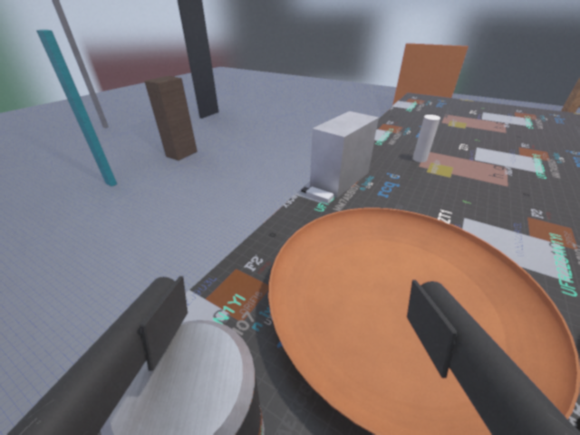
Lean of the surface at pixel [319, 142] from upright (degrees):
0
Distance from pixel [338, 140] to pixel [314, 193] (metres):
0.088
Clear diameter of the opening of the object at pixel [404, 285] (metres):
0.256
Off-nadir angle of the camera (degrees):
53
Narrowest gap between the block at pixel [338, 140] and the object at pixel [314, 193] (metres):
0.006
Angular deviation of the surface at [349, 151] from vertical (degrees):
0
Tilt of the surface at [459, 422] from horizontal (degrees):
23
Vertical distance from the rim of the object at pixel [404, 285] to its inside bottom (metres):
0.025
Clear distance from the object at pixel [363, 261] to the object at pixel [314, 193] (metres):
0.061
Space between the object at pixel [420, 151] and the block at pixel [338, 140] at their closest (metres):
0.115
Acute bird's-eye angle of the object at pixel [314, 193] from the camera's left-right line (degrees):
34
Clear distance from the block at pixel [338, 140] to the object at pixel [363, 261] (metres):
0.070
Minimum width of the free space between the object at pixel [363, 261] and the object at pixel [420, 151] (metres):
0.226
